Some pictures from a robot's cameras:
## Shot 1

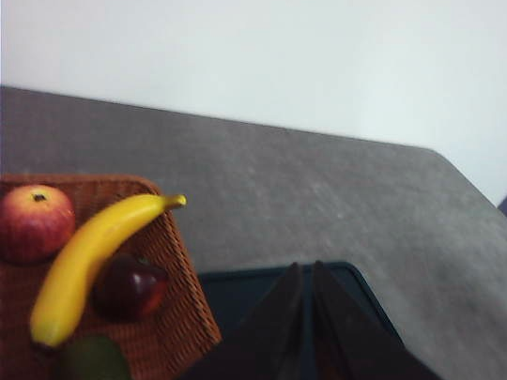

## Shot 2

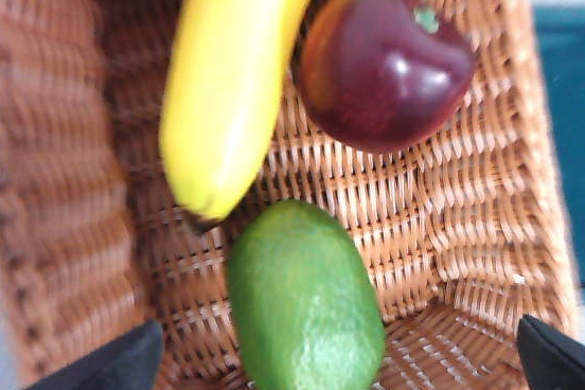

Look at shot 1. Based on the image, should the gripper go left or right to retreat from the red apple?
right
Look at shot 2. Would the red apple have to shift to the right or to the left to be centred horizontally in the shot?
left
